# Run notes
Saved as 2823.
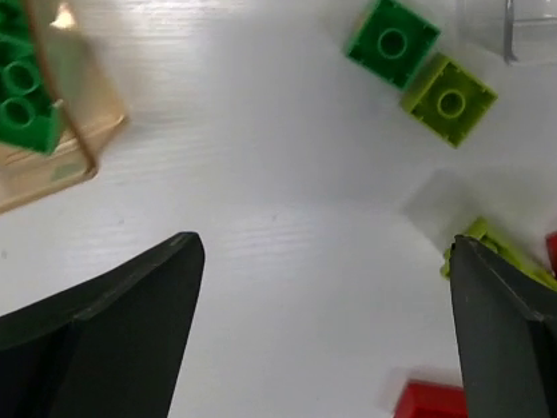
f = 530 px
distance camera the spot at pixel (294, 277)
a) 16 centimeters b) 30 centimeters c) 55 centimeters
b
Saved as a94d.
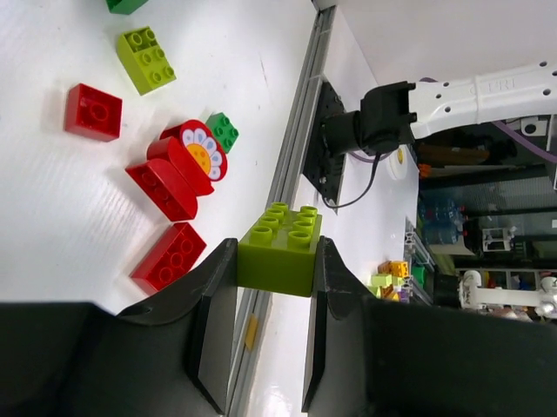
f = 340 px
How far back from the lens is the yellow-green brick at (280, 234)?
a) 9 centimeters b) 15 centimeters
b
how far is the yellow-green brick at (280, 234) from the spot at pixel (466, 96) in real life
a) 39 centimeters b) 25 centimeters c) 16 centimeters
a
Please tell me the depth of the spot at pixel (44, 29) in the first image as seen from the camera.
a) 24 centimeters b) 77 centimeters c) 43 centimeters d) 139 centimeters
a
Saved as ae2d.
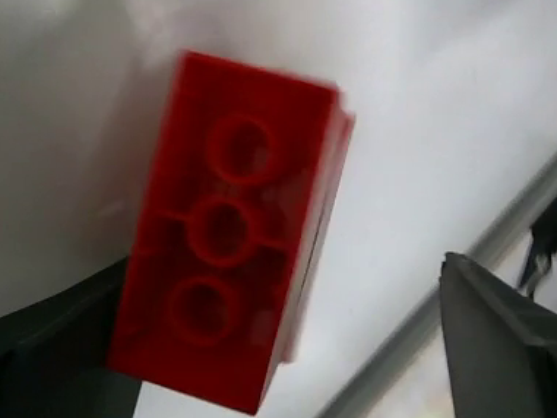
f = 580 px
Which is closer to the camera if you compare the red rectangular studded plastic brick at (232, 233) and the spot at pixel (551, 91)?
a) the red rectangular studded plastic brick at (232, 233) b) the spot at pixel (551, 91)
a
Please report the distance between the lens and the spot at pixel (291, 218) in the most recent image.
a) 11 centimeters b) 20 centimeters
a
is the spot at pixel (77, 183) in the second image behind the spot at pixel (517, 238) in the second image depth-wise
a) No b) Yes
a
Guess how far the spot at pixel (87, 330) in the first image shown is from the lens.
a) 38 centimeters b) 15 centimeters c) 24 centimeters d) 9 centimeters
d
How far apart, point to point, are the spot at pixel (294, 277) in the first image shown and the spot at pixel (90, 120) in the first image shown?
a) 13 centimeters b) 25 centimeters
a
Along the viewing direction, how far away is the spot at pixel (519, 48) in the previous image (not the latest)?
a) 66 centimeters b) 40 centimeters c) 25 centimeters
a
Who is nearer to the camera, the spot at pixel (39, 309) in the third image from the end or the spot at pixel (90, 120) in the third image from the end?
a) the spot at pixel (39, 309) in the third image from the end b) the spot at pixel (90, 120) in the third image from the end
a
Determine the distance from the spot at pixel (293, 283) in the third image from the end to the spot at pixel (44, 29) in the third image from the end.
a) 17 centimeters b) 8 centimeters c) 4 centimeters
a
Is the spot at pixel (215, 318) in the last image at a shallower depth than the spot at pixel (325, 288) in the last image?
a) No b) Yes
b
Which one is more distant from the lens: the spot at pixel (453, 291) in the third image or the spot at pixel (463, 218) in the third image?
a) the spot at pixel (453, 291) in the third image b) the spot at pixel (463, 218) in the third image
b
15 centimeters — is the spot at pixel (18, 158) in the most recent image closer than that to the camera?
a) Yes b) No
a
